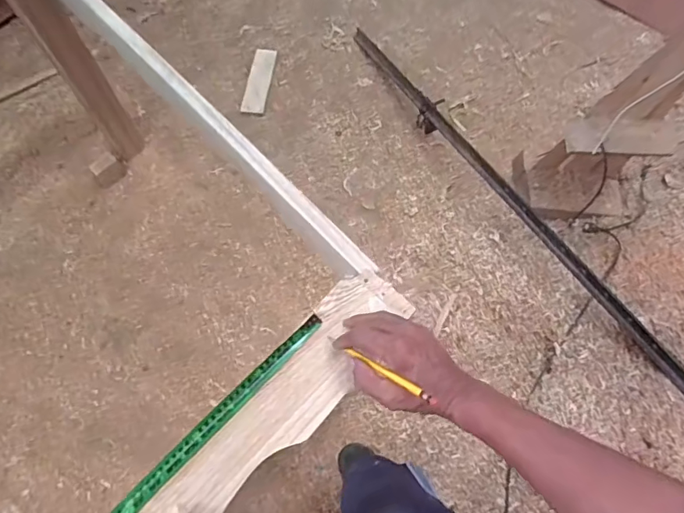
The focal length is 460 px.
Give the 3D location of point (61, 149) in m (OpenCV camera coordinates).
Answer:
(-0.905, -0.344, 1.493)

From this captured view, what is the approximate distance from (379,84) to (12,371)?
1453 millimetres

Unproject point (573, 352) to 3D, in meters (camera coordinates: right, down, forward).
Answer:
(0.601, 0.249, 1.203)

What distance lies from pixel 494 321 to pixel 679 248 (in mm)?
518

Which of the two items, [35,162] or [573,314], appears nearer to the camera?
[573,314]

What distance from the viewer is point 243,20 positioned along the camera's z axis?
172.7 centimetres

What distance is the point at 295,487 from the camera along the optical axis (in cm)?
123.3

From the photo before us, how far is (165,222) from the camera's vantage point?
4.767ft

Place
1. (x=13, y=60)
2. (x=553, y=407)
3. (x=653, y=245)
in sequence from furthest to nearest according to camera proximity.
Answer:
(x=13, y=60), (x=653, y=245), (x=553, y=407)

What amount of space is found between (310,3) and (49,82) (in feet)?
3.129

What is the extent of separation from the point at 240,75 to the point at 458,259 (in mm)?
996

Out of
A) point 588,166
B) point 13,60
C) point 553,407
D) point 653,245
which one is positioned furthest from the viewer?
point 13,60

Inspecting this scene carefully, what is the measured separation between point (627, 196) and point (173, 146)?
1459mm

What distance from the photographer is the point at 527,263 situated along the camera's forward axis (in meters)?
1.373

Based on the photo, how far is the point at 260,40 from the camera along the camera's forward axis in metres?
1.700

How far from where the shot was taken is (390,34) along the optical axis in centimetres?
172.1

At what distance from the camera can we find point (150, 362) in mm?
1338

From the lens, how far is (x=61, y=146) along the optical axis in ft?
4.908

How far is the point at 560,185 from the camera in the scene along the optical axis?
1.412 m

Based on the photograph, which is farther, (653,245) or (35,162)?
(35,162)

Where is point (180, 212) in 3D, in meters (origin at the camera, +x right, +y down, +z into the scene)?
(-0.514, -0.141, 1.468)

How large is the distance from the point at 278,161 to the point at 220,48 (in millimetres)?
516

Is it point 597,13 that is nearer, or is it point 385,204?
point 385,204
